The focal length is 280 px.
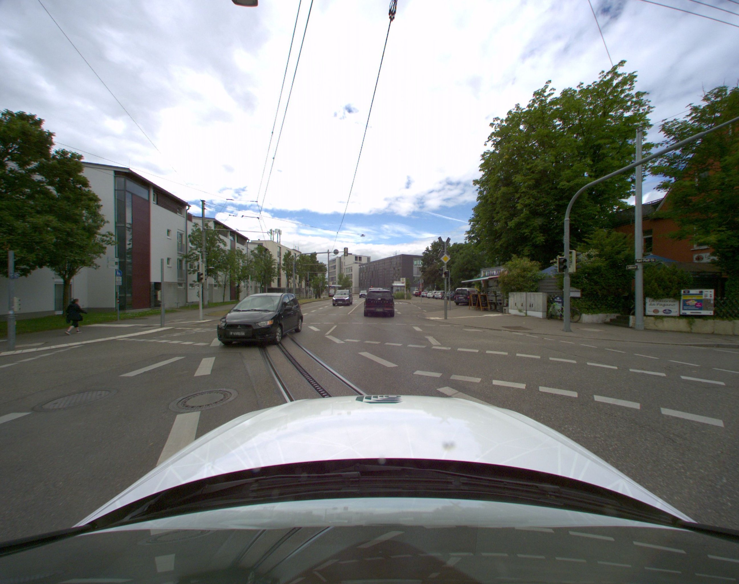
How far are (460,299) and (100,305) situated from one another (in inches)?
1208

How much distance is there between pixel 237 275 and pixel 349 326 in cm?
3322

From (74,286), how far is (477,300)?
2926 centimetres

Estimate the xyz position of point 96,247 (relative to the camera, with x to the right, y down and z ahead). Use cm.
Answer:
(-1474, -221, 1465)

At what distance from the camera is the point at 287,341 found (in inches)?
344

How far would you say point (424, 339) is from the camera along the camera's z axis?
8.88 metres

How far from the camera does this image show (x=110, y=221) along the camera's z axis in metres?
21.1

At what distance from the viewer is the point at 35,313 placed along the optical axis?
17.4 meters

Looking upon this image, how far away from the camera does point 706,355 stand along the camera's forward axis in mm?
7257

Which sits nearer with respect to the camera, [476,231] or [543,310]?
[543,310]

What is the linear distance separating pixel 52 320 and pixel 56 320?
17cm

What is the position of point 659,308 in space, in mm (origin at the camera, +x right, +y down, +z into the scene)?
(12191, 748, 11846)

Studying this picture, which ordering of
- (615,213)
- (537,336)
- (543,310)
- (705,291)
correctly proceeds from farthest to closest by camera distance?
(615,213), (543,310), (705,291), (537,336)

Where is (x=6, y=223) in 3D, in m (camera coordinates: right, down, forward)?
(-14.26, -2.56, 10.69)

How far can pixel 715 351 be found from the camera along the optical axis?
806cm

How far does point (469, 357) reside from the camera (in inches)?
256

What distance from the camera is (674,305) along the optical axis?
458 inches

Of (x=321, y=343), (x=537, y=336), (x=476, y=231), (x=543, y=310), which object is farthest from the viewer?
(x=476, y=231)

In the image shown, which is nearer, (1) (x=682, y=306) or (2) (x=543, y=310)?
(1) (x=682, y=306)

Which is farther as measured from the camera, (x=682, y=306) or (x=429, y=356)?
(x=682, y=306)

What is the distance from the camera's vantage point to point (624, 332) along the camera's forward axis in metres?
11.1

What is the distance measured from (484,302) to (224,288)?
3169 cm

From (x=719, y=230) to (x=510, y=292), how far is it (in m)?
8.94
